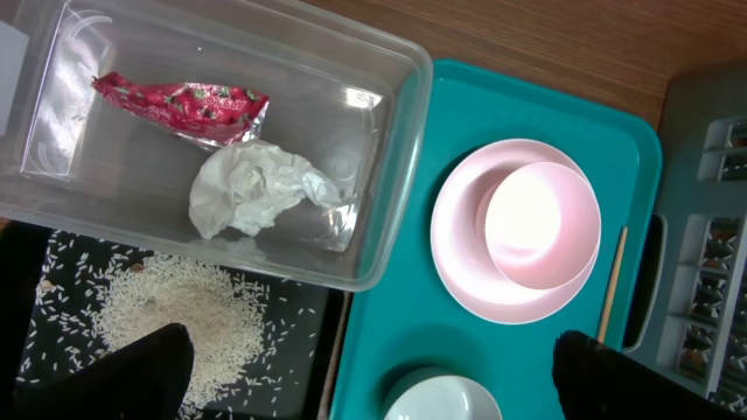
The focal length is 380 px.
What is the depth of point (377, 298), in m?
0.378
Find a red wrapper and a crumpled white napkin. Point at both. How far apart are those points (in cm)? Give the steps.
Red wrapper: pixel (181, 103), depth: about 31.3 cm
Crumpled white napkin: pixel (263, 193), depth: about 32.1 cm
Offset across the image: about 9.9 cm
Depth offset = 32.1 - 31.3 = 0.8 cm
Total distance = sqrt(offset across the image^2 + depth offset^2) = sqrt(9.9^2 + 0.8^2) = 9.9 cm
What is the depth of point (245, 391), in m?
0.359
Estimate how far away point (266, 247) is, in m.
0.343
